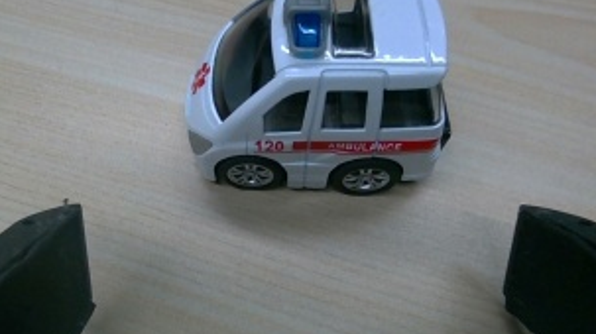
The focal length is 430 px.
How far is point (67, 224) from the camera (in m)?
0.07
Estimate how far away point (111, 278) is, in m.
0.10
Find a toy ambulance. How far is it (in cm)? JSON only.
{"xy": [321, 87], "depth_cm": 8.6}
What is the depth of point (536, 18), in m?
0.14
